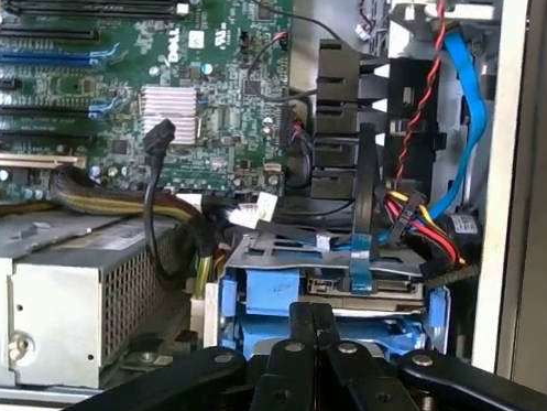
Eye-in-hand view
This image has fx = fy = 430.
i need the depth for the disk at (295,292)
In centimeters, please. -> 21.9
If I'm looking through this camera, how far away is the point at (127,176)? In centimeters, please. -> 36.0
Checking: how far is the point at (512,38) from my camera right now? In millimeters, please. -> 188
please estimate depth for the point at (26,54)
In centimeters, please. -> 34.8
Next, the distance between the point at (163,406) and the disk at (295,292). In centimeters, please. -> 13.5
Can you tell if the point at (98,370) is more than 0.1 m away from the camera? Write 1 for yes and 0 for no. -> 1
